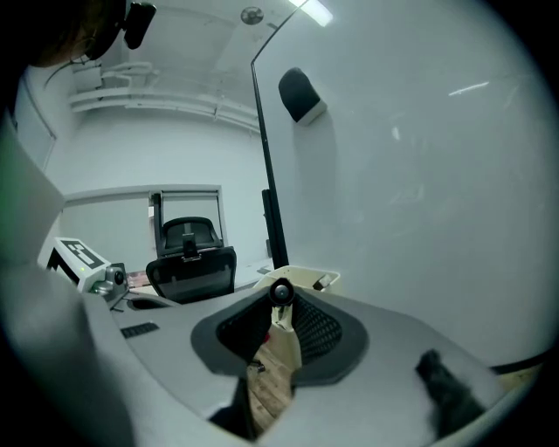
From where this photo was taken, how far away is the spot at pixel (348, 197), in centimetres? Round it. It's 15 centimetres away.
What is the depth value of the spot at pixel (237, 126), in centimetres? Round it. Maybe 187 centimetres.
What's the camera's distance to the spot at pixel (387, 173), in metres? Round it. Its depth is about 0.11 metres.
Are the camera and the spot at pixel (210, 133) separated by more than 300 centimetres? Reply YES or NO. NO
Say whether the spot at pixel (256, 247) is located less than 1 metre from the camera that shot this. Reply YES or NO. NO
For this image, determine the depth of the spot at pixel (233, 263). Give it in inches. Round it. It's 32 inches away.
